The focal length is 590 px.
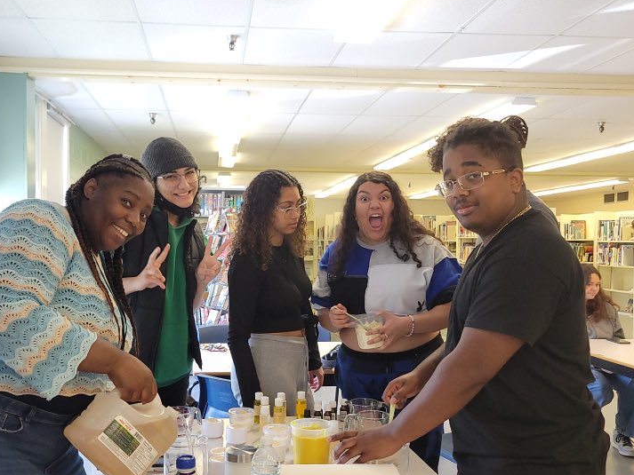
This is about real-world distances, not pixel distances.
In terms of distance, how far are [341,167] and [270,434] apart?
9.17 m

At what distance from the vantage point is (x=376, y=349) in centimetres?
236

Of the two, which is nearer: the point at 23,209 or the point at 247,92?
the point at 23,209

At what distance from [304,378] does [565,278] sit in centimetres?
134

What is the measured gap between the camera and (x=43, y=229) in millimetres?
1257

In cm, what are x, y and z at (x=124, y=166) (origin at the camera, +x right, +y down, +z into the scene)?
(-50, -19, 150)

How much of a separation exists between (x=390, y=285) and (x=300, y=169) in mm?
8562

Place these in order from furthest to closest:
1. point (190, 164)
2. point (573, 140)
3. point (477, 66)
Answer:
1. point (573, 140)
2. point (477, 66)
3. point (190, 164)

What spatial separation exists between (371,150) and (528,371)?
770cm

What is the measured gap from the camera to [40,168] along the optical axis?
5.08m

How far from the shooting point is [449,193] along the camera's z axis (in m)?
1.64

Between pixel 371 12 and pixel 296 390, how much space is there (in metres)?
2.45

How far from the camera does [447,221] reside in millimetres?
11953

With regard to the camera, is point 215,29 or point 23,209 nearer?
point 23,209

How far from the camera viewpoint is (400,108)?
6334mm

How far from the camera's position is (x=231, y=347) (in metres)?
2.36

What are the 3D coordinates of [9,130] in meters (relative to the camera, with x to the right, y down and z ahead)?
(-2.42, -0.84, 4.45)

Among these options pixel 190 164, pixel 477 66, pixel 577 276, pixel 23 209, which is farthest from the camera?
pixel 477 66

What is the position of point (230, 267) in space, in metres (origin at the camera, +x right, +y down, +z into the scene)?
(-0.37, 0.13, 2.45)

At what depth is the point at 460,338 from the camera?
1.55 m

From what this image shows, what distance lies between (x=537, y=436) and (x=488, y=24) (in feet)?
10.6

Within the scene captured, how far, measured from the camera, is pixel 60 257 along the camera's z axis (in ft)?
4.21

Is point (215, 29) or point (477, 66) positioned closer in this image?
point (215, 29)
